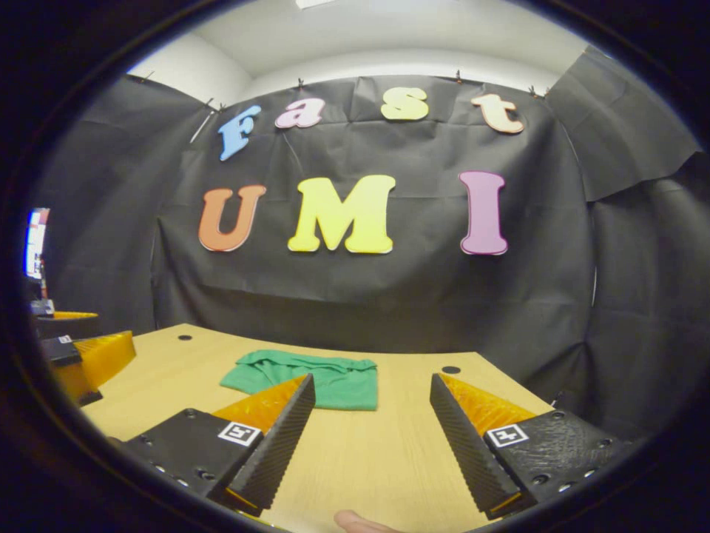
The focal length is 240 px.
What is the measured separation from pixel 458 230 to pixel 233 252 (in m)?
0.788

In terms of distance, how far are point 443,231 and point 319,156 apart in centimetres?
55.7

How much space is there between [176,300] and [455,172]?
1.260 metres

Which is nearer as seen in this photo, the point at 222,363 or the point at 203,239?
the point at 222,363

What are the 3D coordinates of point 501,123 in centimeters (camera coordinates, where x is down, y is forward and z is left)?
(-66.1, 63.8, -55.7)

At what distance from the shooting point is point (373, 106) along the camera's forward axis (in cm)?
77.6

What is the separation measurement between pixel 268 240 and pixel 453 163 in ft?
2.361

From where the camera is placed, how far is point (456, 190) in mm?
678

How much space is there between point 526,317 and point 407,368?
17.40 inches

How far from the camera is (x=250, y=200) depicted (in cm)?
83.4

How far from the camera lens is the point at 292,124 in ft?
2.759

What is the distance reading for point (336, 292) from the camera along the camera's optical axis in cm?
73.8

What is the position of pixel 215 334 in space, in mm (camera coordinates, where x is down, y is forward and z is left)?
(280, 739, 528)

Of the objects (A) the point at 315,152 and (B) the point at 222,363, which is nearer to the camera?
(B) the point at 222,363

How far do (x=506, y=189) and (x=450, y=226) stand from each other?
260 millimetres

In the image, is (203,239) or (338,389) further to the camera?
(203,239)

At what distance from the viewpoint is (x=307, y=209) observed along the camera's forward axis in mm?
795

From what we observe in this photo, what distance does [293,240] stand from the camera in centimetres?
78.7

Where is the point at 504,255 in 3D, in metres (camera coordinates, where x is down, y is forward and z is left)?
(-0.042, 0.641, -0.468)

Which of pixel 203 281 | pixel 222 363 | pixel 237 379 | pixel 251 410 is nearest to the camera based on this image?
pixel 251 410

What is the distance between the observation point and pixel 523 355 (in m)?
0.600

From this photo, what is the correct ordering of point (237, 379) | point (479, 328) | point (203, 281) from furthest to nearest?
1. point (203, 281)
2. point (479, 328)
3. point (237, 379)

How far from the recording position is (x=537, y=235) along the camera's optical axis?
611 millimetres
